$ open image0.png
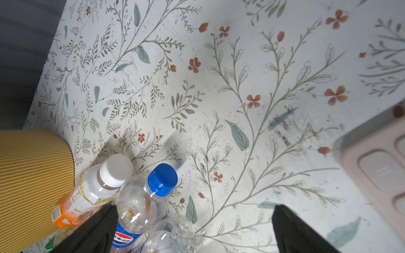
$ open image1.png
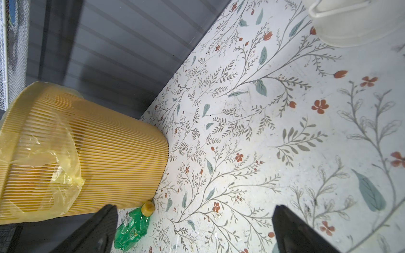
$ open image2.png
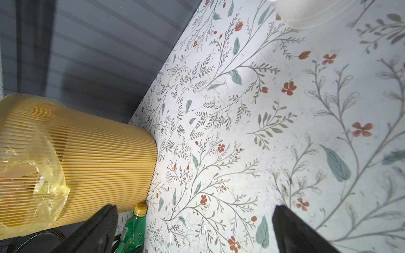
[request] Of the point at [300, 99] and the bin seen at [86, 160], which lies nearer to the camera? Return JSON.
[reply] {"answer": "point at [300, 99]"}
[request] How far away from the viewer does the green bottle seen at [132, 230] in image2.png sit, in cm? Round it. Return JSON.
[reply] {"answer_cm": 41}
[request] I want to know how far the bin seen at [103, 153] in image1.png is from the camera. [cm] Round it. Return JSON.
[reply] {"answer_cm": 32}
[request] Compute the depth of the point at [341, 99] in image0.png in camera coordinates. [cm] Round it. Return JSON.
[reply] {"answer_cm": 13}
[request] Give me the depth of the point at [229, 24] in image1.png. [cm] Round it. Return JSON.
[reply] {"answer_cm": 37}
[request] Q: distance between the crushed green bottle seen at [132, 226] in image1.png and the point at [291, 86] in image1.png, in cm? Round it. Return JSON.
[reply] {"answer_cm": 47}
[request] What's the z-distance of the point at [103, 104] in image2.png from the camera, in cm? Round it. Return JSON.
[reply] {"answer_cm": 59}
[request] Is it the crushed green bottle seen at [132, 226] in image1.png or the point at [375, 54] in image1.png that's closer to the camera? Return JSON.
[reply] {"answer": "point at [375, 54] in image1.png"}
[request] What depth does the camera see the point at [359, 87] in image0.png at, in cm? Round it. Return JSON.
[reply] {"answer_cm": 13}
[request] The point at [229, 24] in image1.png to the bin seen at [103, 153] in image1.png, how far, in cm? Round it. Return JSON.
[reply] {"answer_cm": 38}
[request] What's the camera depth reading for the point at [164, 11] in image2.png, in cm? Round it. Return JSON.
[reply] {"answer_cm": 42}
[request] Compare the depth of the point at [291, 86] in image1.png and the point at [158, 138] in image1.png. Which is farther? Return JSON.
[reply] {"answer": "point at [158, 138] in image1.png"}
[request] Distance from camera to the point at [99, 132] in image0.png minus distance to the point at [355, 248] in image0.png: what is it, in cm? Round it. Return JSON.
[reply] {"answer_cm": 15}
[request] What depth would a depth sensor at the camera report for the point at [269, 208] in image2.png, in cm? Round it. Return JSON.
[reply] {"answer_cm": 20}
